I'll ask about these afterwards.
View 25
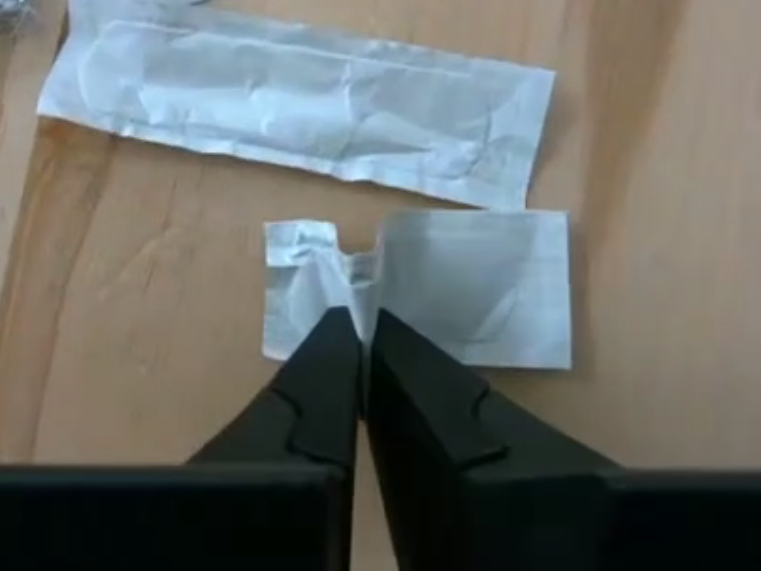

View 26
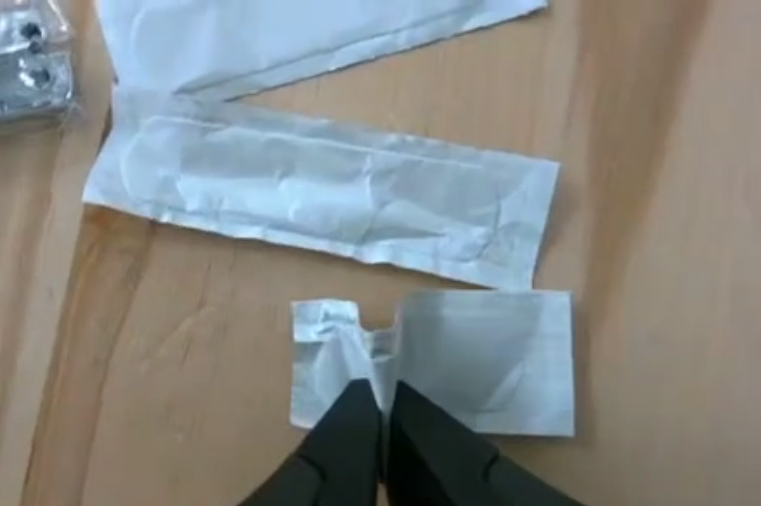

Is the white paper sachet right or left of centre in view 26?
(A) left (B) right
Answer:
A
